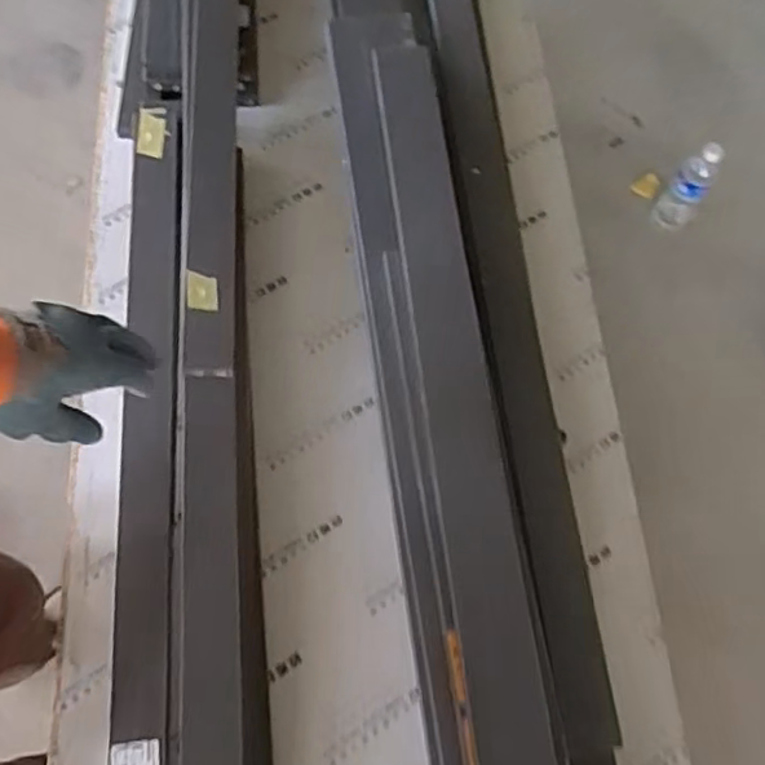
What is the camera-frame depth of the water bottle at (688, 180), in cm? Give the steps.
Edges: (718, 143), (661, 227)
Real span across the view ≈ 20.2 cm
Apparent span = √((718 − 661)² + (227 − 143)²) = 102 px
Focal length ≈ 760 px
Distance = focal length × real span ÷ apparent span = 760 × 20.2 ÷ 102 = 150.5 cm
